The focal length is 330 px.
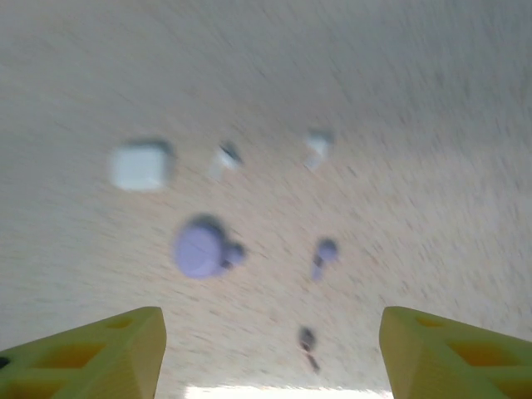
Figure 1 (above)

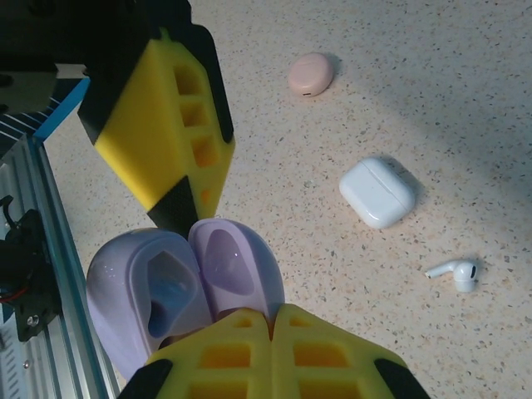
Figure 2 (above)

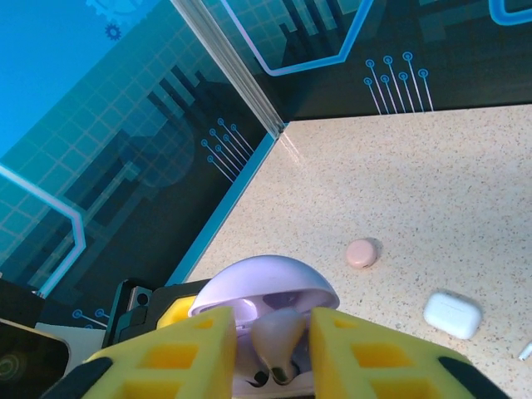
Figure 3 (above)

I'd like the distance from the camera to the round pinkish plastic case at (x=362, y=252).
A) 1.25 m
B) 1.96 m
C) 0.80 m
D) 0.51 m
D

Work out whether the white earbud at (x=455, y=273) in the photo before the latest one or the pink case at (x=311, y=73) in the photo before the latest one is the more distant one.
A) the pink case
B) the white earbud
A

